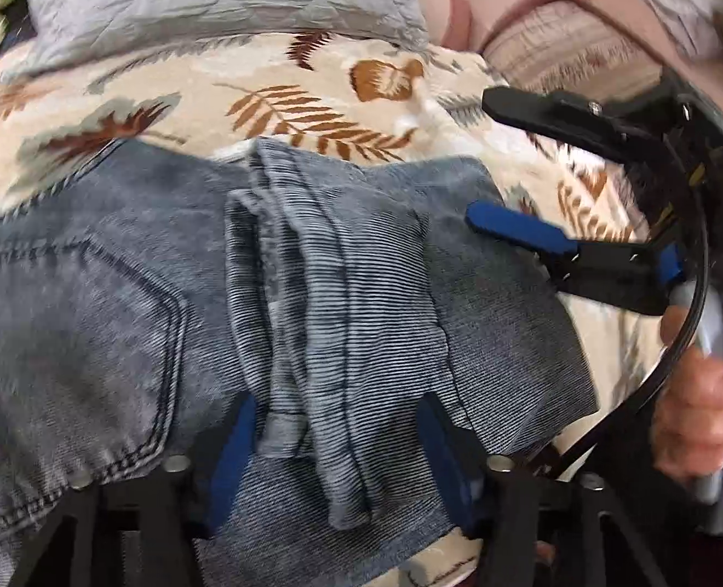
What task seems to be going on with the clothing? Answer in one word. Folding
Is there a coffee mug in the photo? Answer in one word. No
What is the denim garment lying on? The denim garment is lying on a cream fabric with a leaf print.
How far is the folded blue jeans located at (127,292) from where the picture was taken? around 11.2 centimeters
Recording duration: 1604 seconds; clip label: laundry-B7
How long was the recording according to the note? The recording lasted 1604 seconds.
